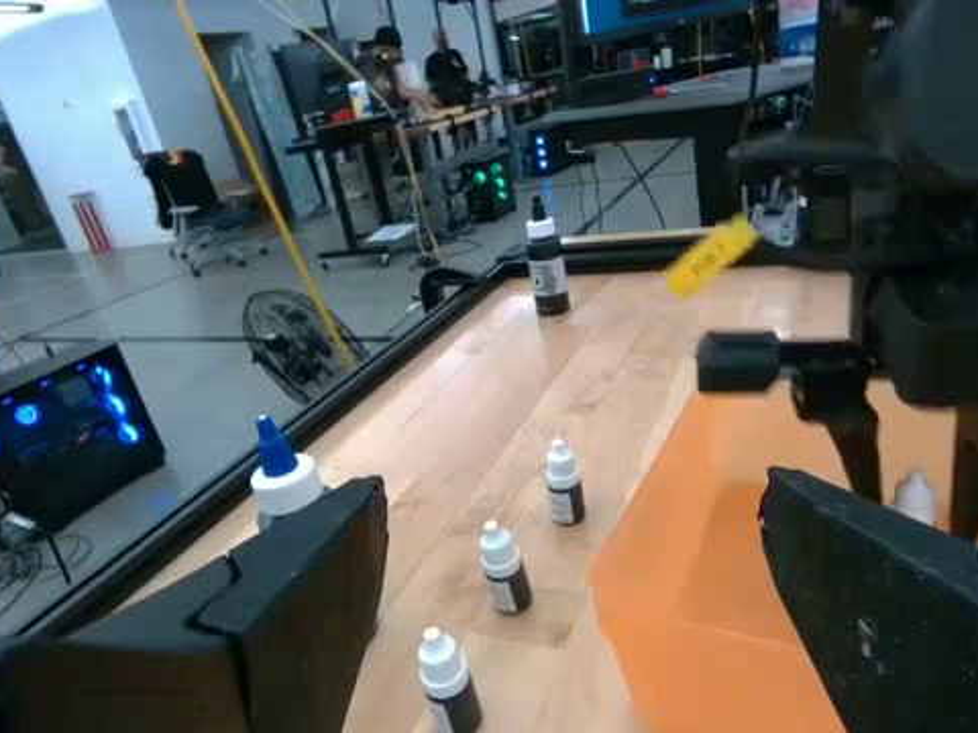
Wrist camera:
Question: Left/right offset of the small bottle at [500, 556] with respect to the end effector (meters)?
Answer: left by 0.015 meters

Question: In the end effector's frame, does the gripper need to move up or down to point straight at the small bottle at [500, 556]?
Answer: down

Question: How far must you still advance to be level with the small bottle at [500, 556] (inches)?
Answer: approximately 6.2 inches

